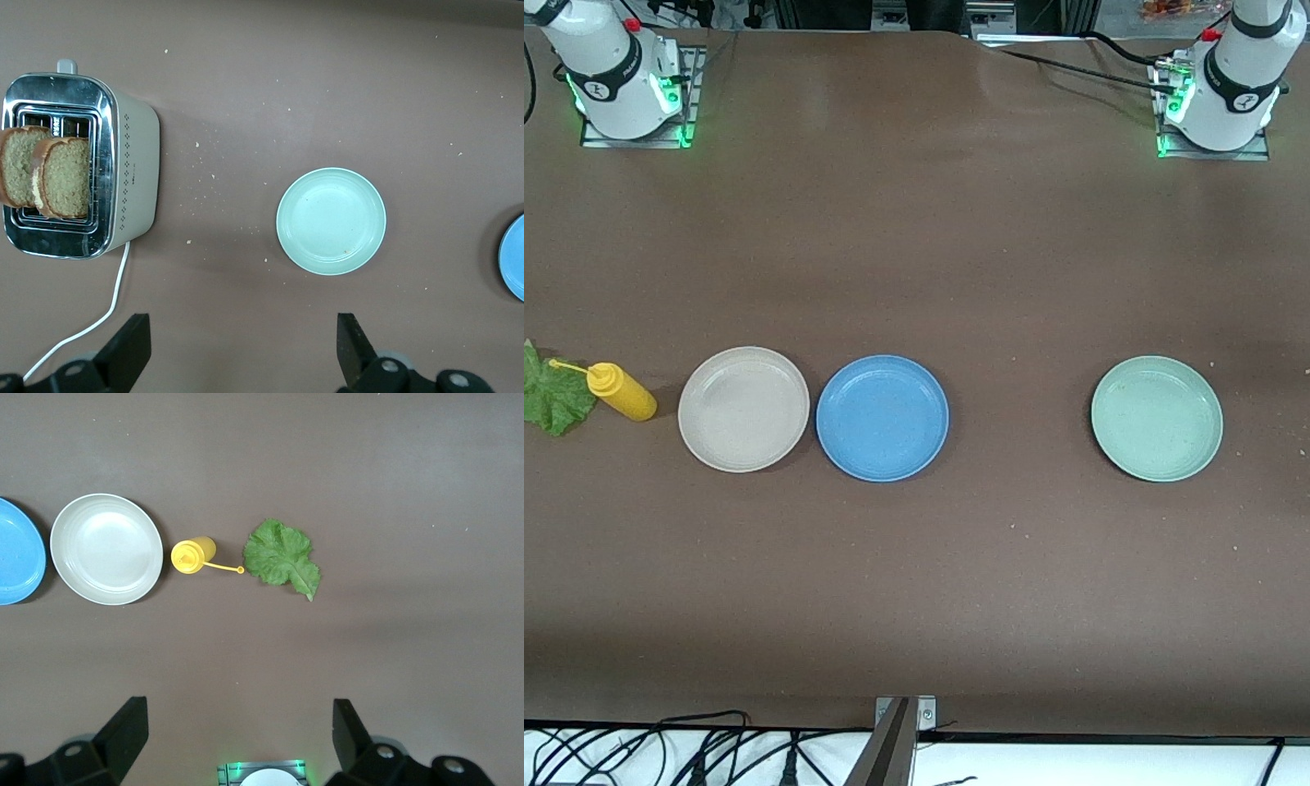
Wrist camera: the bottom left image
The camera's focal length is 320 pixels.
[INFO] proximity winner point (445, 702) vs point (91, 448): point (91, 448)
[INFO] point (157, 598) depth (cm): 60.8
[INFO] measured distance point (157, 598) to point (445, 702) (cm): 64.0
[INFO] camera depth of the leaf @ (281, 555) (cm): 57.9
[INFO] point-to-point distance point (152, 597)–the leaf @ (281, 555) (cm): 25.8
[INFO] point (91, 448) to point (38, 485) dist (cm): 11.8
